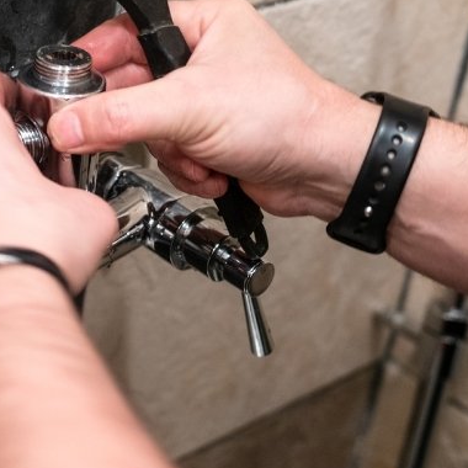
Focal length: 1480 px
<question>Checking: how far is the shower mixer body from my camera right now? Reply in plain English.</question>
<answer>Close to 70 centimeters.</answer>
